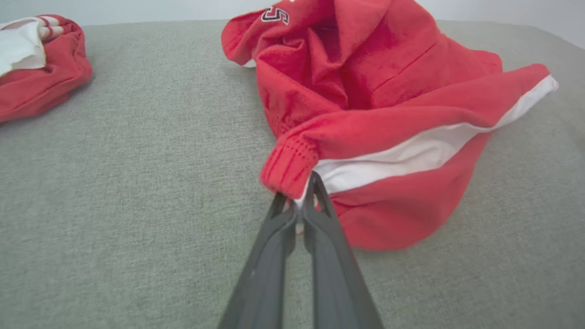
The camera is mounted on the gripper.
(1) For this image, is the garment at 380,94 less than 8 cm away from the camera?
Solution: No
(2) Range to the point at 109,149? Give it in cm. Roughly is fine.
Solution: Approximately 17 cm
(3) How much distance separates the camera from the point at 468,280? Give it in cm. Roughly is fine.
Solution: Approximately 14 cm
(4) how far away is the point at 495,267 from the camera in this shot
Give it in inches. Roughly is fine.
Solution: Approximately 6 in
